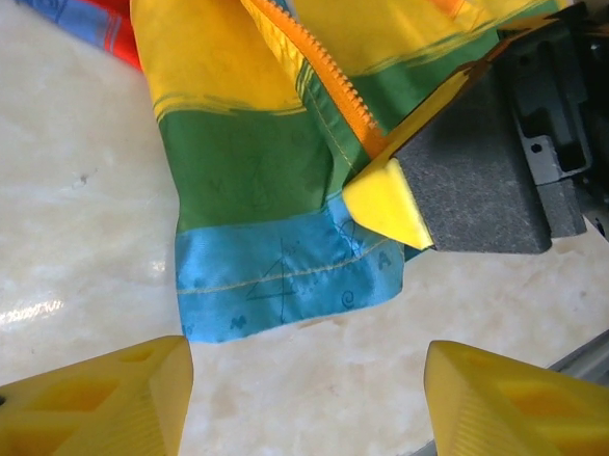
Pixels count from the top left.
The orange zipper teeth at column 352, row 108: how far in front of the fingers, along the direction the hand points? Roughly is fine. That'd be 8 cm.
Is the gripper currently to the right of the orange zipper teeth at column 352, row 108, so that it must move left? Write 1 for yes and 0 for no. 0
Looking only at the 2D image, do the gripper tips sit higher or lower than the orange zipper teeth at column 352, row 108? The gripper tips are lower in the 2D image.
